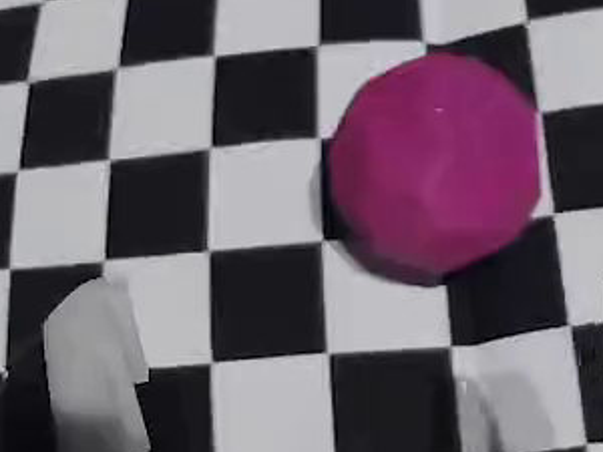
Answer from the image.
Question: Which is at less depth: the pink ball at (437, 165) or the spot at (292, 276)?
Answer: pink ball at (437, 165)

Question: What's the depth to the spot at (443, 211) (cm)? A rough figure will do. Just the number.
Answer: 16

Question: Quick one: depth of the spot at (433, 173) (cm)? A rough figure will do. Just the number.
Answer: 16

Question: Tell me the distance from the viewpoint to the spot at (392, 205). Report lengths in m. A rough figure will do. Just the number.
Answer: 0.16

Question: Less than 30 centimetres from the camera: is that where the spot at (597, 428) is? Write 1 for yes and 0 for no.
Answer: 1

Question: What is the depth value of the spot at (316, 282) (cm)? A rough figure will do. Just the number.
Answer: 19

